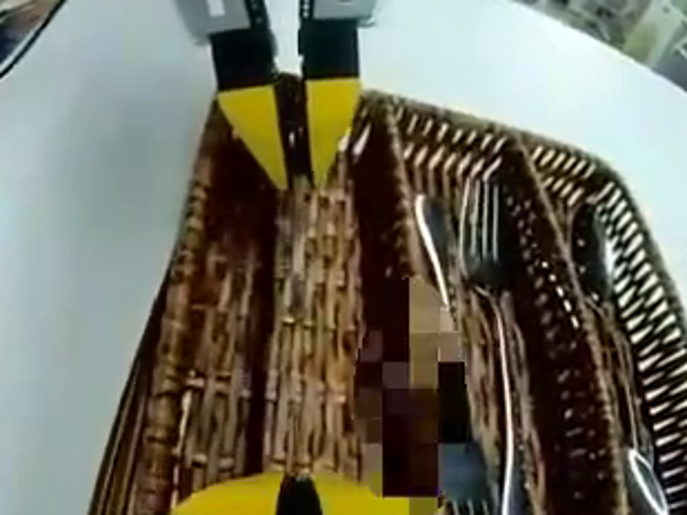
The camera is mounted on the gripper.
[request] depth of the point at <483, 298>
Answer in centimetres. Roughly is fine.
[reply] 23
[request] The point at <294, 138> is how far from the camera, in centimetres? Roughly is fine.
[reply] 18
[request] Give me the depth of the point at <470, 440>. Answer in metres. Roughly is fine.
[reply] 0.19
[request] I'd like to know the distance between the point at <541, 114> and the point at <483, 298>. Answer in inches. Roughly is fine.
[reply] 10
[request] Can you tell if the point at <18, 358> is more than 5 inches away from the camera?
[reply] Yes.
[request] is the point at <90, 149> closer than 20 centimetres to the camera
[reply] No.
